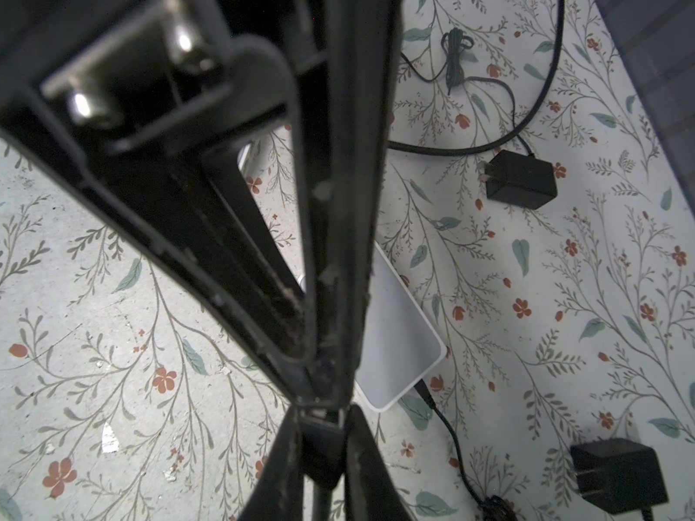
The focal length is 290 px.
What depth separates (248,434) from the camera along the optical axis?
19.8 cm

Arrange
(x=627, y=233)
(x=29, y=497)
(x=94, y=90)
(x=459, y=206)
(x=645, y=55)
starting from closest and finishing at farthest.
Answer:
(x=94, y=90) < (x=29, y=497) < (x=459, y=206) < (x=627, y=233) < (x=645, y=55)

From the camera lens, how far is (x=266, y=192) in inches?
9.18

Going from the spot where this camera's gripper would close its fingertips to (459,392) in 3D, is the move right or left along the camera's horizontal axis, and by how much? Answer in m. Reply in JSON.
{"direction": "right", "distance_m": 0.095}

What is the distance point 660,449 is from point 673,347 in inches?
3.36

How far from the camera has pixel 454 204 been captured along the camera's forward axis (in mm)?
273

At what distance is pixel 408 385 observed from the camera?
0.685ft

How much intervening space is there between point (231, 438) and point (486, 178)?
292 mm

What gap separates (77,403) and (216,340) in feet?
0.297

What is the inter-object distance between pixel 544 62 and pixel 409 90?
17.1cm

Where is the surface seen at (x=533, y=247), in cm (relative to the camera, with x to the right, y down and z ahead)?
(16.9, -1.2, 28.3)

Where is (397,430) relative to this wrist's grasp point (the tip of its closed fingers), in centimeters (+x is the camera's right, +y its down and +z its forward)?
(4.4, 6.9, 12.8)

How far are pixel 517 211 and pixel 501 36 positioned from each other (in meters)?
0.191

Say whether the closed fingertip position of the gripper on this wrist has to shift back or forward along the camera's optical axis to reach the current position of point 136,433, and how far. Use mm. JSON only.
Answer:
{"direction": "forward", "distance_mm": 87}

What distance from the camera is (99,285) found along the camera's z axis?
19.2 centimetres

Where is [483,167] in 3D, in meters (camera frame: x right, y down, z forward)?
(0.127, -0.083, 0.287)

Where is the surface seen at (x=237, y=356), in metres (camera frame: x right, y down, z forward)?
(-0.080, 0.064, 0.205)

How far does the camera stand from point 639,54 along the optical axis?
1.256ft

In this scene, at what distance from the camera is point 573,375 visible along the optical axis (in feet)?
0.875

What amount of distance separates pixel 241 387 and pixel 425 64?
0.323 m

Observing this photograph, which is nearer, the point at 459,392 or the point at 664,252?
the point at 459,392

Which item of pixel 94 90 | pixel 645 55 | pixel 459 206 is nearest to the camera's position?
pixel 94 90

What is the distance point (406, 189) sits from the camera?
0.264 meters

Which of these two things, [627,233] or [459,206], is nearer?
[459,206]

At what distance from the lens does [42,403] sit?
0.565ft

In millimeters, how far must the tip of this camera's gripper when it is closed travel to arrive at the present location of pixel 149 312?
167

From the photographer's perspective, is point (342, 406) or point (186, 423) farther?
point (186, 423)
